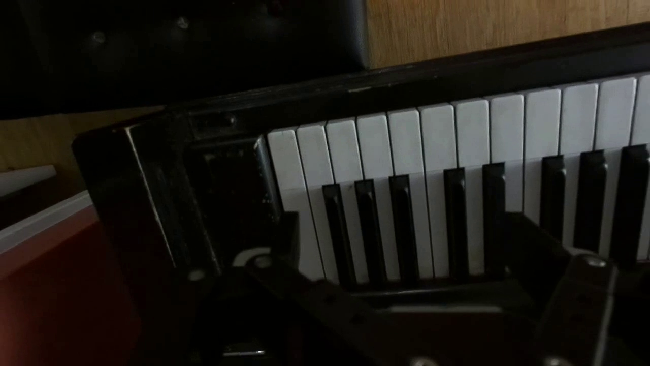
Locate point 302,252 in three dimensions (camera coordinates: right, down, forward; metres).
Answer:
(-0.021, 0.059, 0.321)

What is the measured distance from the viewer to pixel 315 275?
1.073 ft

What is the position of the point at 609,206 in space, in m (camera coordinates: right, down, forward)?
(0.213, 0.017, 0.281)

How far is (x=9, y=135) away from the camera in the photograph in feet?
3.587

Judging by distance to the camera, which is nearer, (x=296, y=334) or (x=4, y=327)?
(x=296, y=334)

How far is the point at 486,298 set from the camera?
11.94 inches

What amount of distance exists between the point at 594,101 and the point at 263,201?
24.7 centimetres

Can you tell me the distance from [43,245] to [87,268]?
2.09 inches

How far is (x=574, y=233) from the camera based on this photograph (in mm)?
291

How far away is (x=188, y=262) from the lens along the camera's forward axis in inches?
11.04

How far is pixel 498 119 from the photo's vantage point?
26.6 centimetres

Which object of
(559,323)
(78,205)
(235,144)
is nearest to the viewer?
(559,323)

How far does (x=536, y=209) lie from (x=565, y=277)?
0.689 feet

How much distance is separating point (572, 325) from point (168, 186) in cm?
25.3

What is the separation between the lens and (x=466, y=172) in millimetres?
282

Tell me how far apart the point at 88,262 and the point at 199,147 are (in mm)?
267

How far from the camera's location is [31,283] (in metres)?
0.372

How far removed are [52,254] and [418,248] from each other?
379 mm

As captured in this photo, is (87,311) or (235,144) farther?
(87,311)

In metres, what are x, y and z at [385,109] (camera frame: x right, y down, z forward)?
(0.045, -0.058, 0.288)

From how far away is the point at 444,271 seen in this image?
316mm

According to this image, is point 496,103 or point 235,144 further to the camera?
point 235,144

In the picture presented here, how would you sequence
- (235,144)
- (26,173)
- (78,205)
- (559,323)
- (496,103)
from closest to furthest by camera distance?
(559,323)
(496,103)
(235,144)
(78,205)
(26,173)
